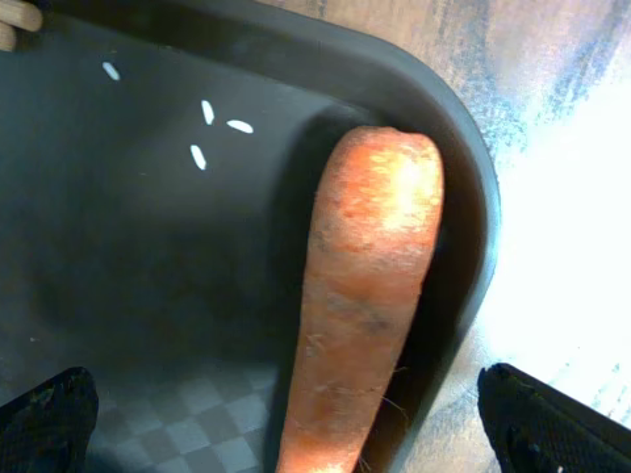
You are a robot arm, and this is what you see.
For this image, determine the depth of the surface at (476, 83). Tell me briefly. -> Approximately 10.8cm.
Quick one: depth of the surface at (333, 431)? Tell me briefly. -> I'd say 11.0cm.
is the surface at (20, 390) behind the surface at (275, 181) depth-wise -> yes
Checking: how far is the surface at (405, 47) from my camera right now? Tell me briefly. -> Depth: 10.8cm.
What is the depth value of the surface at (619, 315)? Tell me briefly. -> The depth is 11.7cm.
